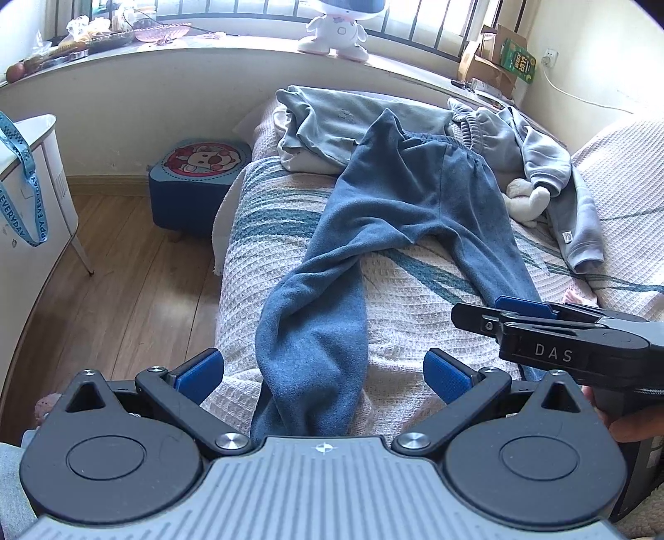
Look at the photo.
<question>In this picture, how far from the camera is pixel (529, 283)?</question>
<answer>~36.1 cm.</answer>
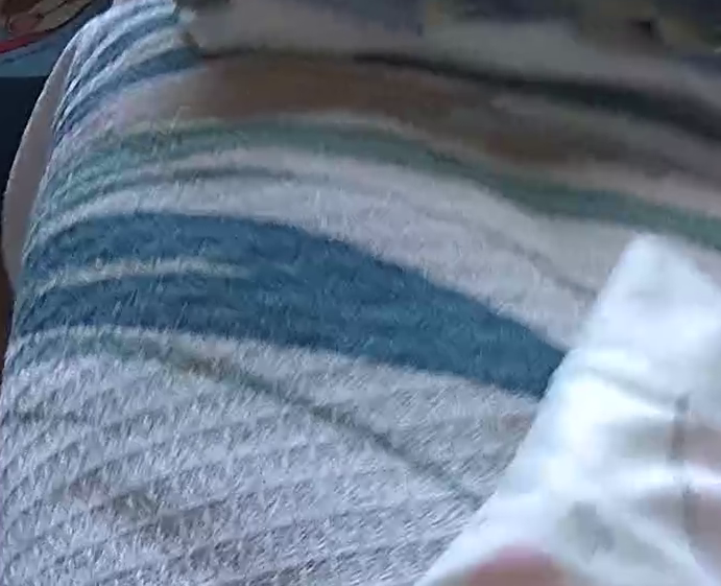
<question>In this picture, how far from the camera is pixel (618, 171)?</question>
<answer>~29.7 cm.</answer>
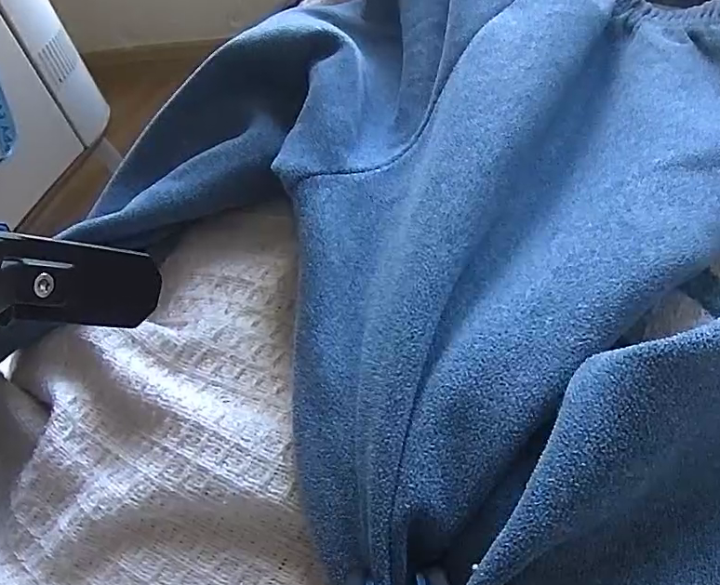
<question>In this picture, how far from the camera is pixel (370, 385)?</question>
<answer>~16.5 cm.</answer>
